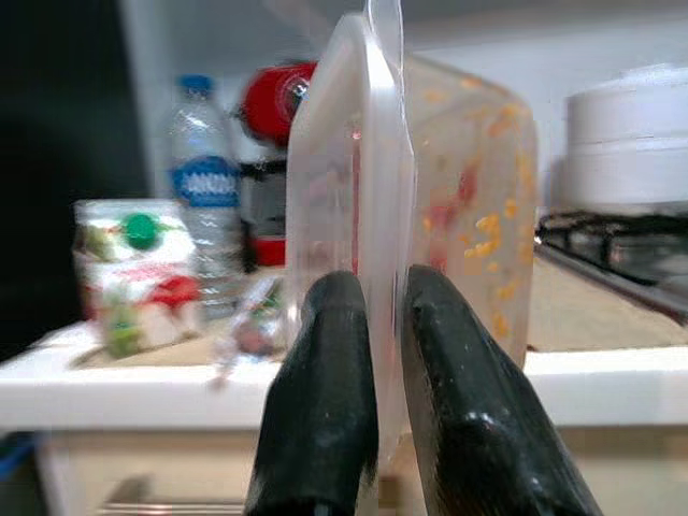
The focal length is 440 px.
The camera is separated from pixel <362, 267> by 9.3 cm.
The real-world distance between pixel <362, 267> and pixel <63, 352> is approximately 31.6 cm.
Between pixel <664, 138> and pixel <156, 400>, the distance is 60.0 cm.
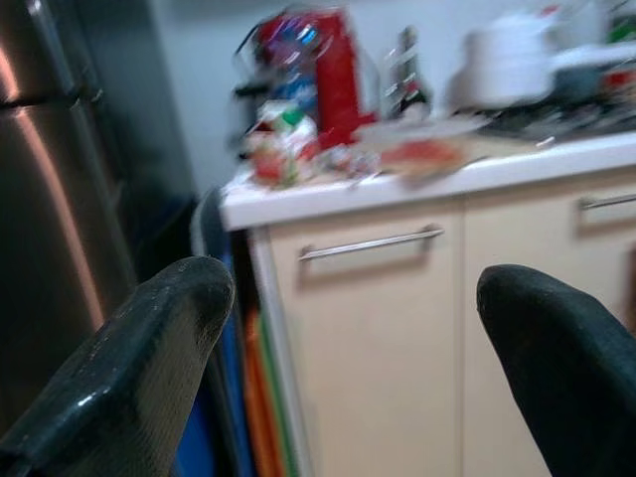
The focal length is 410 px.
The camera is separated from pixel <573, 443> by 6.7 cm.
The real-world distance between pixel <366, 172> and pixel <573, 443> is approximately 51.7 cm.
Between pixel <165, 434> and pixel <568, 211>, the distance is 70.2 cm.
